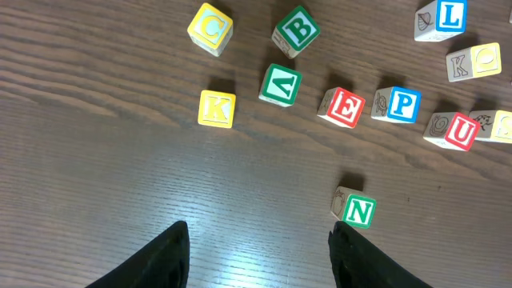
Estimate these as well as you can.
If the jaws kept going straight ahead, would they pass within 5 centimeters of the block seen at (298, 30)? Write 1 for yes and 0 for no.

0

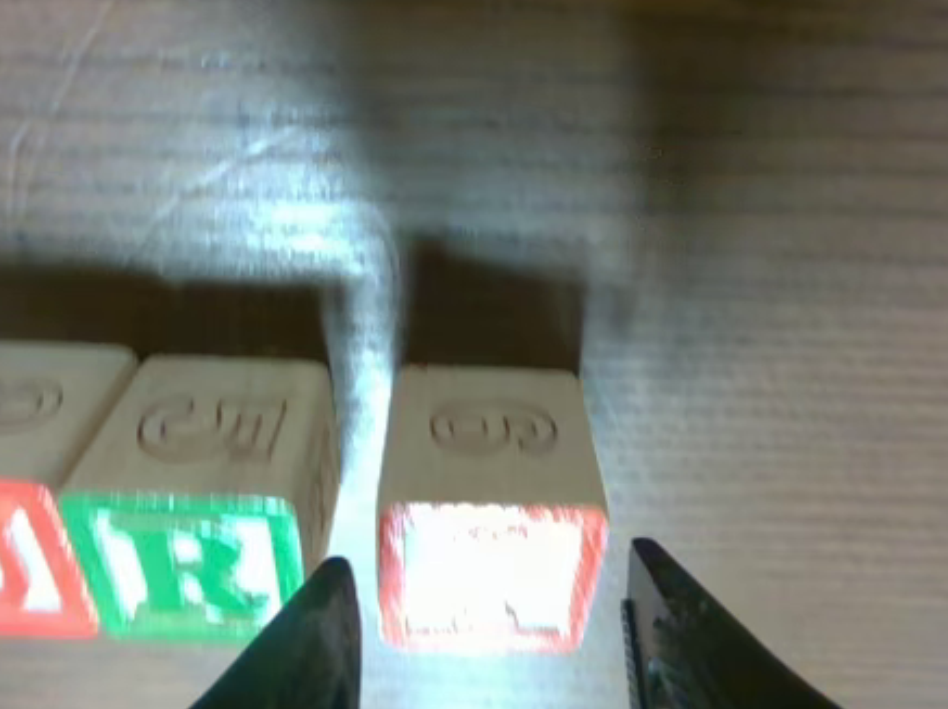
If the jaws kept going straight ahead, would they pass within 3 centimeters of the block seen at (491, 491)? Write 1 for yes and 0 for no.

1

